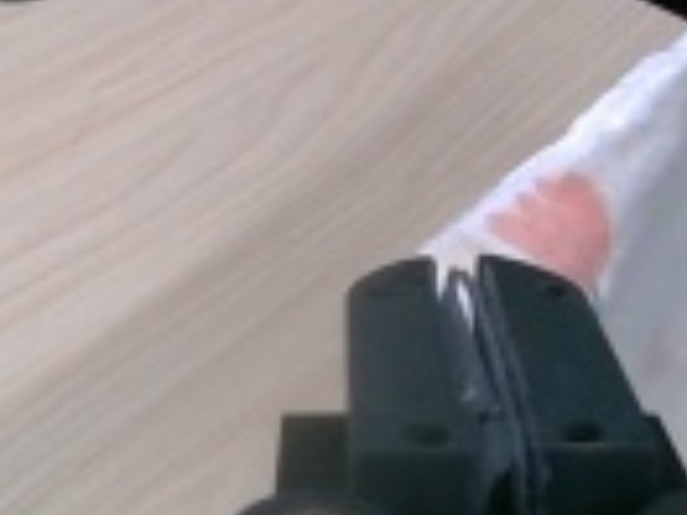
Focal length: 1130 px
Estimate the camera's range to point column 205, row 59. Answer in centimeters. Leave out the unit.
50
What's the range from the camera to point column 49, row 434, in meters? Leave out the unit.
0.33
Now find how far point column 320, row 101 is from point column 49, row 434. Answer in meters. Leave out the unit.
0.21
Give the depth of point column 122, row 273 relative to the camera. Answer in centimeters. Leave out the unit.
39
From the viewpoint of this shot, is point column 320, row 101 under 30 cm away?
Nope
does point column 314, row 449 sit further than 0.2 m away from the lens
Nope
